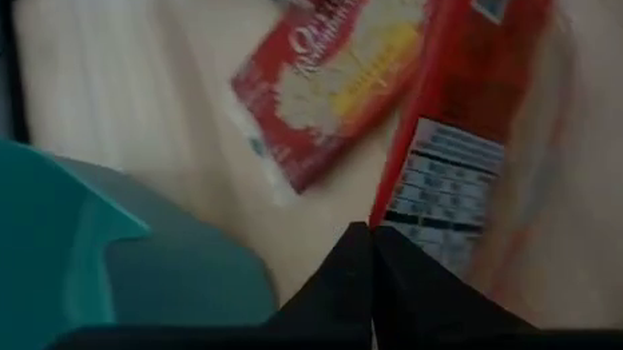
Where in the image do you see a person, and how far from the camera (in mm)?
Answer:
Not in the image.
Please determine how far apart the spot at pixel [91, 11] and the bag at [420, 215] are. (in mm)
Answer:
Roughly 440 mm.
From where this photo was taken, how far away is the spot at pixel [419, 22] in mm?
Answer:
Roughly 225 mm.
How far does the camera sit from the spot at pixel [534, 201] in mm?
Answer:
Roughly 186 mm.
